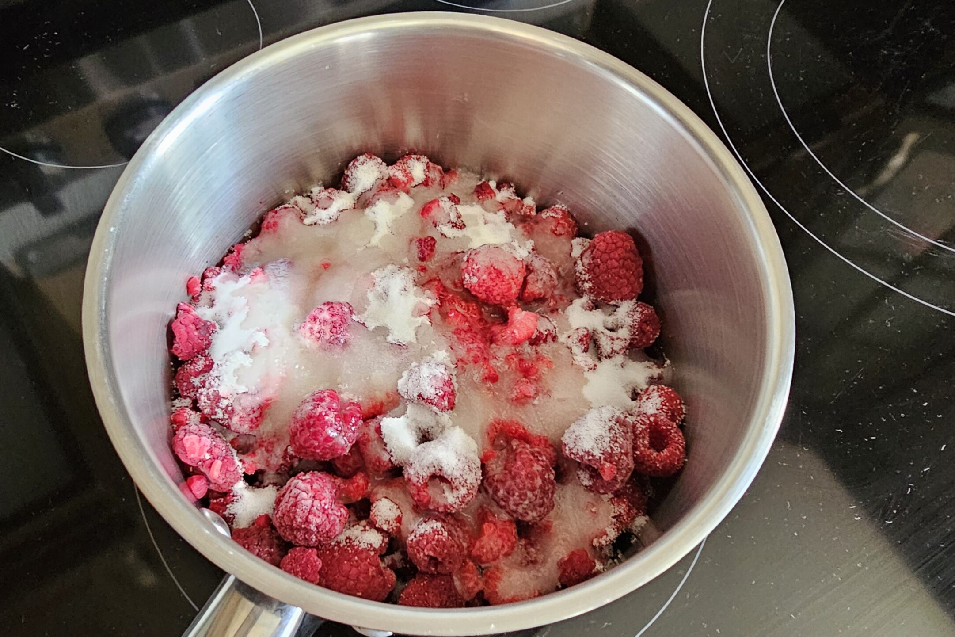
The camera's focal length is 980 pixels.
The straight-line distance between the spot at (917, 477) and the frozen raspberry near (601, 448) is 0.088 metres.
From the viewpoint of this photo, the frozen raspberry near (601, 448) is 0.250 metres away.
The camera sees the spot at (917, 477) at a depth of 0.265 metres.
